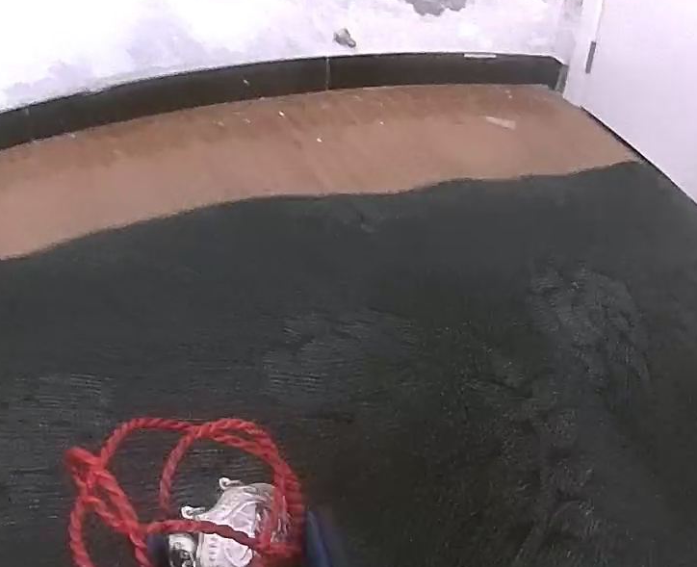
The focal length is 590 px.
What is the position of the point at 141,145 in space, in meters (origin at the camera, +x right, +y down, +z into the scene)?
(-0.481, -0.343, 1.326)

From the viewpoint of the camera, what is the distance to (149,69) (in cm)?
137.0

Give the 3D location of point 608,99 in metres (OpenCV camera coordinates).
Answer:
(0.828, -0.588, 1.655)

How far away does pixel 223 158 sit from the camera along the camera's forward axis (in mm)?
1305

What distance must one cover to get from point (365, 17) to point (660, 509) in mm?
1511

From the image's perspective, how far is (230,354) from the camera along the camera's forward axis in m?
0.295

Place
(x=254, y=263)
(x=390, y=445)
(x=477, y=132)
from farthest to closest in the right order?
1. (x=477, y=132)
2. (x=254, y=263)
3. (x=390, y=445)

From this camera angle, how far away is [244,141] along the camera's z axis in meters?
1.360

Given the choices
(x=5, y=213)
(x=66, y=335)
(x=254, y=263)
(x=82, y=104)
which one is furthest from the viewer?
(x=82, y=104)

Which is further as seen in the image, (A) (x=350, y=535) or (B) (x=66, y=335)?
(B) (x=66, y=335)

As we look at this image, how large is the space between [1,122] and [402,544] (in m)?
1.461

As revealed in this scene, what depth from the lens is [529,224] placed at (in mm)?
415

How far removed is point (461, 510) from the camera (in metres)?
0.244

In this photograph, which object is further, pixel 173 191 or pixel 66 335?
pixel 173 191

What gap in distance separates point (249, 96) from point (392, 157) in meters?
0.441

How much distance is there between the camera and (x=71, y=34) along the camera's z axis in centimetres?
122.2

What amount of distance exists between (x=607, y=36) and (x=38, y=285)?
1.782m

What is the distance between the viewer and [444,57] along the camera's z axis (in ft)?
5.470

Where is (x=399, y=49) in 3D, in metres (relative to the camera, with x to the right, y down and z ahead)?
(0.168, -0.675, 1.610)

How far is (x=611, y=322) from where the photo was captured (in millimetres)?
349

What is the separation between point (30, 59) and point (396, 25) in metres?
0.970

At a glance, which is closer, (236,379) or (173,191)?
(236,379)

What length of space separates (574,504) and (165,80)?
142.1cm
